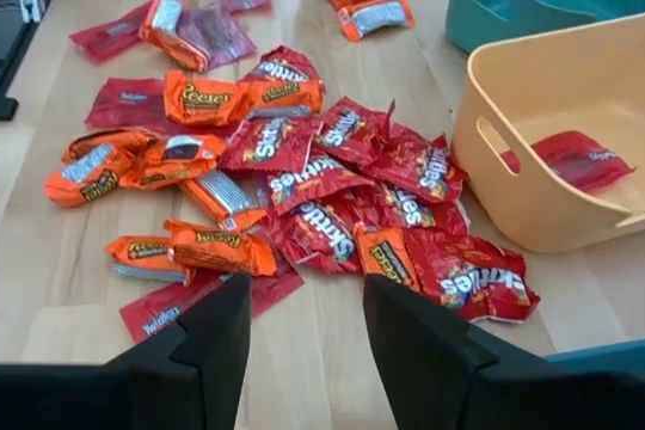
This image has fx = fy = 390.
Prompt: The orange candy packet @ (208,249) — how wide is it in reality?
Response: 25 mm

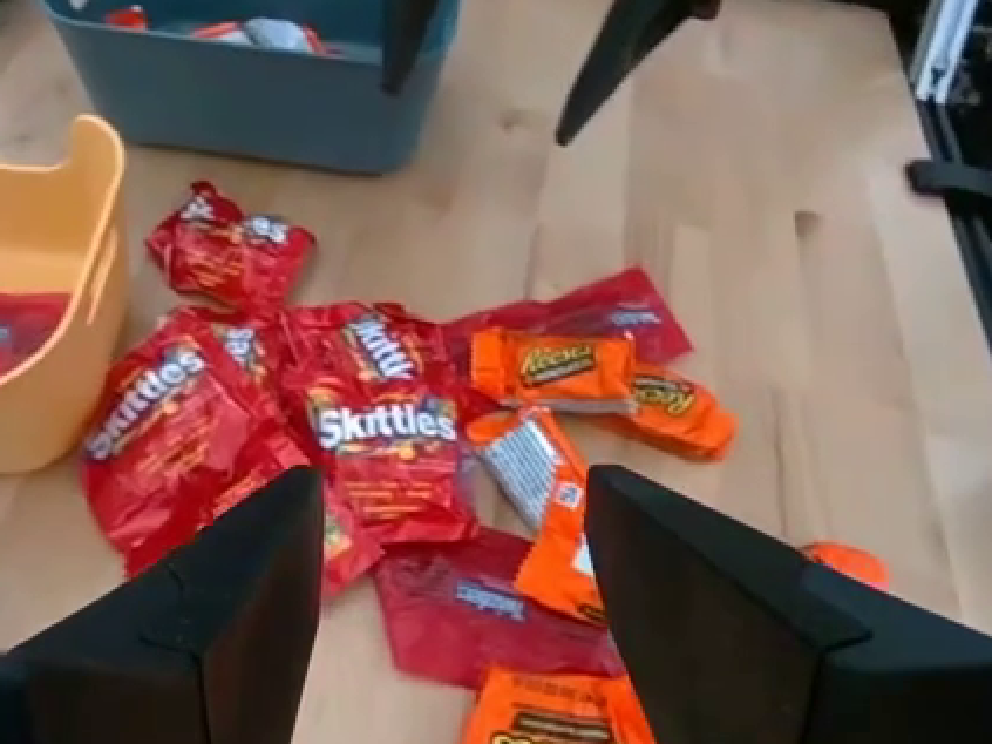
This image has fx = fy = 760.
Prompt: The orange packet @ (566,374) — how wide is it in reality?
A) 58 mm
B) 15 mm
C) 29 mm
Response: C

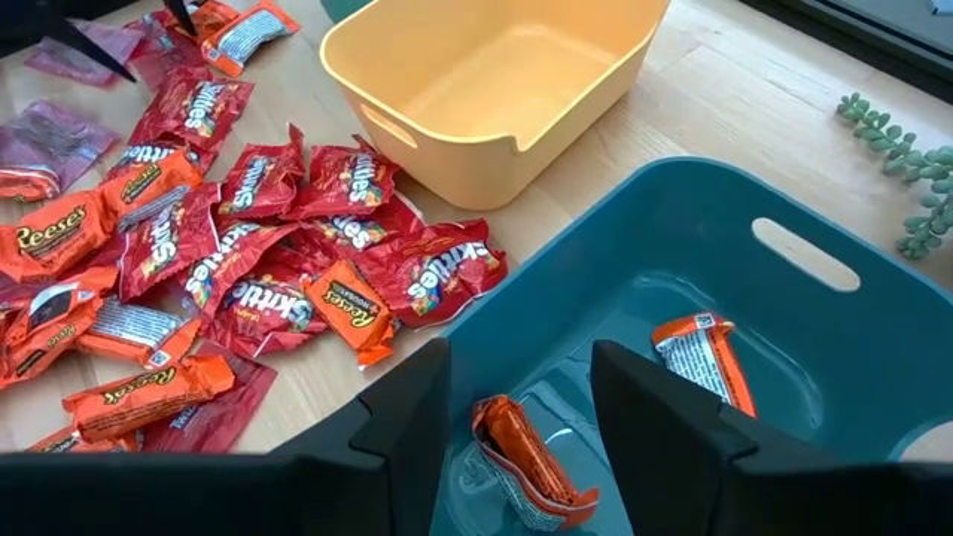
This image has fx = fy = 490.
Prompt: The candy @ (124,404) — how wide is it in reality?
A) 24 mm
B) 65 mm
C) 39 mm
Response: A

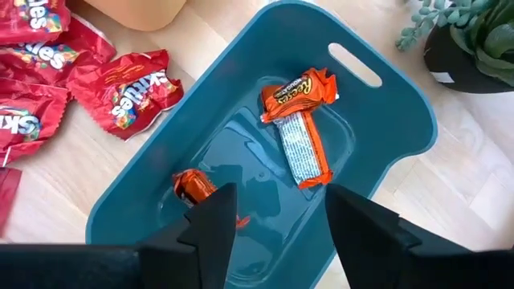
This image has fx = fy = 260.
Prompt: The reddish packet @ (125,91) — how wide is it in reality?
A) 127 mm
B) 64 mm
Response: B

